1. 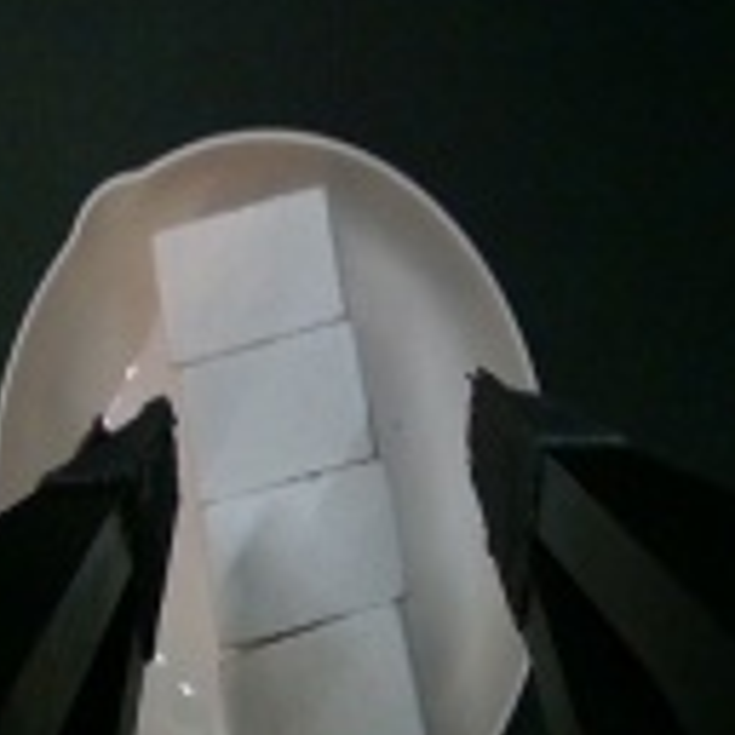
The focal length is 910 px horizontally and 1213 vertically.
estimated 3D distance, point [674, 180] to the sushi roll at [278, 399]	4.9 inches
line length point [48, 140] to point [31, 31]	1.0 inches
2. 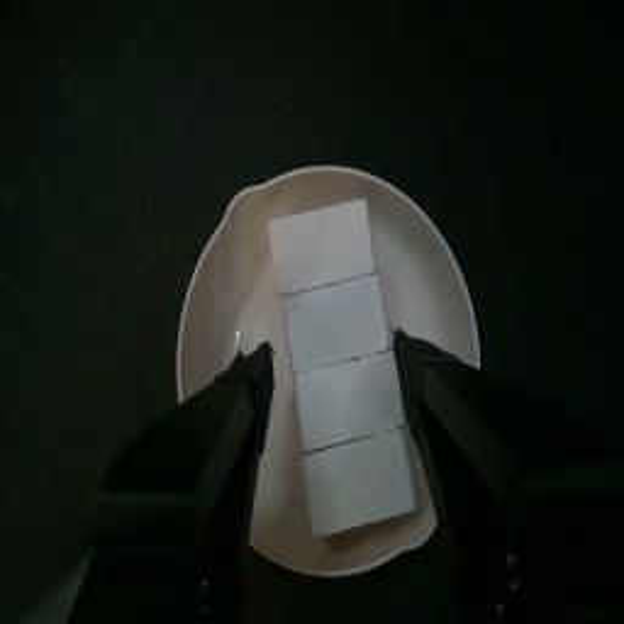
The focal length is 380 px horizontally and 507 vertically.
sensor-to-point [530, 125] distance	7.7 inches
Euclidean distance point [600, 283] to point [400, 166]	4.2 inches
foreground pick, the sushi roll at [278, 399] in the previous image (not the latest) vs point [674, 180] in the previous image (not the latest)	the sushi roll at [278, 399] in the previous image (not the latest)
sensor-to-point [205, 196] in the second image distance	7.4 inches
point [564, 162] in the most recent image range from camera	7.6 inches
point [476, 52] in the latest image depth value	7.8 inches
